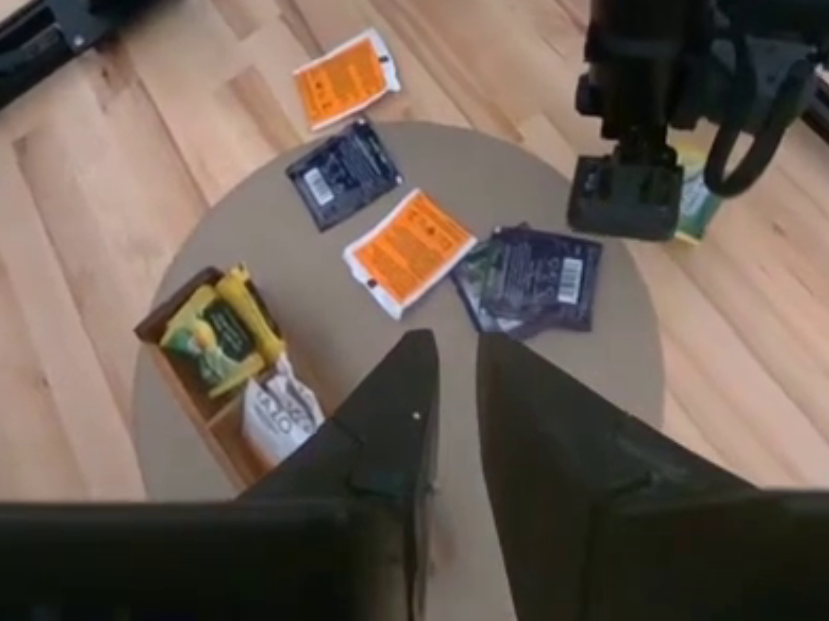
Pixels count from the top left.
- Does the dark blue packet at (343,175) exceed the width that fits between gripper fingers opened to 5 centimetres?
- Yes
- Quick check: is the orange packet at (413,247) narrow enough for fingers that open to 20 centimetres?
- Yes
- So if the orange packet at (413,247) were to go to where the dark blue packet at (343,175) is, what's that move in the camera's left/right, up/down and forward/back?
- Left by 5.3 centimetres, up by 5.6 centimetres, forward by 3.4 centimetres
